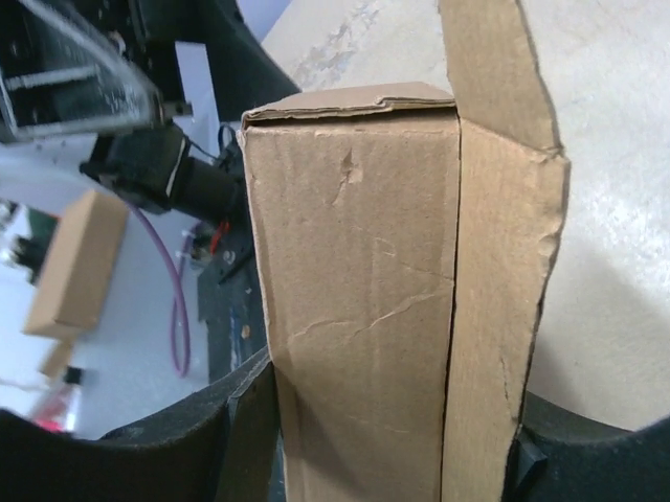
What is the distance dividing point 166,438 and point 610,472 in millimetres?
57

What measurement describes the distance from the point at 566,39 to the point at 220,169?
371 millimetres

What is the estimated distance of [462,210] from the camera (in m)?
0.093

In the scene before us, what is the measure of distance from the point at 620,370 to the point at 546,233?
16.6cm

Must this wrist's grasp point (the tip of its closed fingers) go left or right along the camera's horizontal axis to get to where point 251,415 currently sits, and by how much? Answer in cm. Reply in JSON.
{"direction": "left", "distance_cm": 2.7}

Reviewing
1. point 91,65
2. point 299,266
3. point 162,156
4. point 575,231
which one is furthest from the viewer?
point 162,156

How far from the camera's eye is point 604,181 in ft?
0.720

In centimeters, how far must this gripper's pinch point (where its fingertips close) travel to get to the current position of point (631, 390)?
12.7

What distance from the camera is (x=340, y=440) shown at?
0.123 m

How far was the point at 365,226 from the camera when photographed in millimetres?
103

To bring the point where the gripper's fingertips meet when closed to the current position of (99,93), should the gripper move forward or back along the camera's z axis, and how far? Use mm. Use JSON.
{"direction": "forward", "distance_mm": 55}

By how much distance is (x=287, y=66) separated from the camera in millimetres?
571

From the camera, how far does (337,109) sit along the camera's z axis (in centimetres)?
9.9

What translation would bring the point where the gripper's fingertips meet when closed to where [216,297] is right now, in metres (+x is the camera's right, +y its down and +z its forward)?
(-0.135, 0.022, 0.350)

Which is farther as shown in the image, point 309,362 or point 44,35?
point 44,35

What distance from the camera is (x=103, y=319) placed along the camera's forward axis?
81.4 cm

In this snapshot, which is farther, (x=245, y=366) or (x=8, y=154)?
(x=8, y=154)

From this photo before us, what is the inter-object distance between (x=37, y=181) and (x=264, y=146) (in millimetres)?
488

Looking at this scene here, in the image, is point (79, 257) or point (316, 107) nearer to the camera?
point (316, 107)

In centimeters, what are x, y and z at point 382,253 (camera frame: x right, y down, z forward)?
(1.1, 0.1, 10.3)

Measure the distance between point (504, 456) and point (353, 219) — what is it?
0.185 ft

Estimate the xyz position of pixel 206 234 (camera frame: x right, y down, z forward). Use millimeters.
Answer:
(-152, -19, 556)

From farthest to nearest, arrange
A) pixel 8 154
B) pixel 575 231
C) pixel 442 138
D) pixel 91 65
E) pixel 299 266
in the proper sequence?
1. pixel 8 154
2. pixel 575 231
3. pixel 91 65
4. pixel 299 266
5. pixel 442 138

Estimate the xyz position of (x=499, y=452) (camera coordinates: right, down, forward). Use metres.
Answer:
(0.028, 0.034, 0.074)

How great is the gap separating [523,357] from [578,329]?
0.162 metres

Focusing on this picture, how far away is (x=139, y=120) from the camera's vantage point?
19.6 cm

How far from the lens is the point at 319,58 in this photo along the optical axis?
0.510 m
